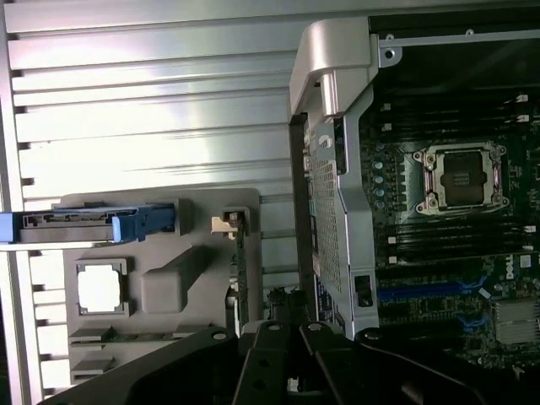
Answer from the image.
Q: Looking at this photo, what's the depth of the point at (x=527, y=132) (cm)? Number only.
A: 35.4
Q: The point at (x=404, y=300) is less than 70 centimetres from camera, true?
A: Yes.
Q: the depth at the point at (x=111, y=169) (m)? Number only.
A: 0.371
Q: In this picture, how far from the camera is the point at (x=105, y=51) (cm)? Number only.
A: 36.5
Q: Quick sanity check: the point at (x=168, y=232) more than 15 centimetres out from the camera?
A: Yes.
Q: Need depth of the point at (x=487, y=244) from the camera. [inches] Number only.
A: 14.0
